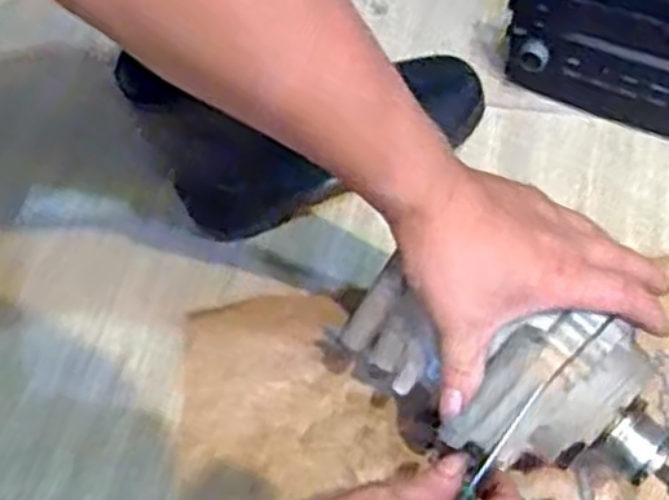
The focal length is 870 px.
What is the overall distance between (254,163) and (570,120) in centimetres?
26.9

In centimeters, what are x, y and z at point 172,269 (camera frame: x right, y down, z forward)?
(-12.1, 1.5, 66.9)

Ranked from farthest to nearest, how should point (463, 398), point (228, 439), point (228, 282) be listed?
1. point (228, 282)
2. point (228, 439)
3. point (463, 398)

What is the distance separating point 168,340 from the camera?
0.631m

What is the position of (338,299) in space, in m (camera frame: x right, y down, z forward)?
(0.003, 0.037, 0.639)

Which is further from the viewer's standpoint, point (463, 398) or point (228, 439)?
point (228, 439)

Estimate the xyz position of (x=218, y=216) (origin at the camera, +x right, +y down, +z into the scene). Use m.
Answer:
(-0.082, -0.023, 0.631)

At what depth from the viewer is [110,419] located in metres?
0.601

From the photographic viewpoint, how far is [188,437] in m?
0.584

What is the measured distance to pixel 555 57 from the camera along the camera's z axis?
0.678m

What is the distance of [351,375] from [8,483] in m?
0.238

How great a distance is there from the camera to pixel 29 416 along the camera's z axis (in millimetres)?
607

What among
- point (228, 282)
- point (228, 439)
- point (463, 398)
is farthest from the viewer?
point (228, 282)

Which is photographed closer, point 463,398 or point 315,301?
point 463,398

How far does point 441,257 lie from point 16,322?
0.383 m

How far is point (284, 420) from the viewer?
22.99 inches

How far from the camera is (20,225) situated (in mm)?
719

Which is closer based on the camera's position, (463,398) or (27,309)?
(463,398)

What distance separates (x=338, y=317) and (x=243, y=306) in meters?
0.071

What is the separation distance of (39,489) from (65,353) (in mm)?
99

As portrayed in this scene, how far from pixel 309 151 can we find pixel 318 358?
0.237m

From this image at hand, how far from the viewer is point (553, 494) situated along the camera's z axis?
1.738 feet

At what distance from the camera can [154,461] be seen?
0.586m
